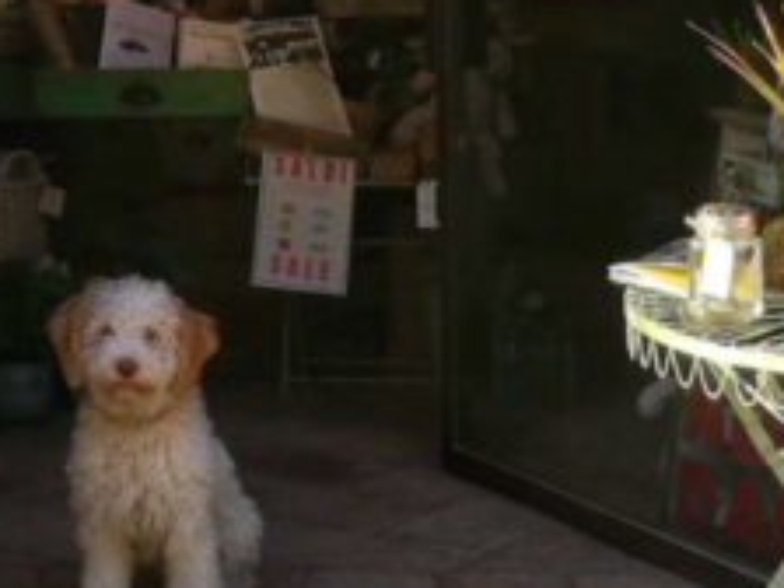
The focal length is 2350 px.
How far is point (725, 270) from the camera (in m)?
3.46
